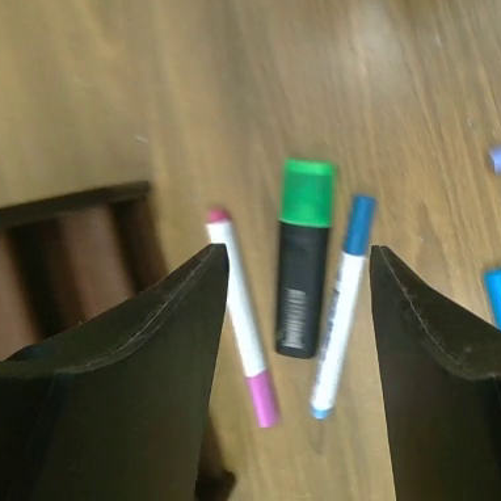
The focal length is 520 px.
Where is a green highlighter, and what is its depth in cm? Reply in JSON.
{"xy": [304, 265], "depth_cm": 26.3}
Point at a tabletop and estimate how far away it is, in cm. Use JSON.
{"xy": [447, 29], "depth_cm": 25.3}
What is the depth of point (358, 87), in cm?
26.4
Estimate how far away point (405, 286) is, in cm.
10.8
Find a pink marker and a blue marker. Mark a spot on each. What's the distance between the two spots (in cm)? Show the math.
Pink marker: pixel (241, 331), depth ≈ 28.1 cm
Blue marker: pixel (339, 311), depth ≈ 26.8 cm
Gap across the image ≈ 5.5 cm
Depth gap = 28.1 - 26.8 = 1.3 cm
Total distance = √(gap across the image² + depth gap²) = √(5.5² + 1.3²) = 5.7 cm
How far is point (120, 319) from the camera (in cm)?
9.1
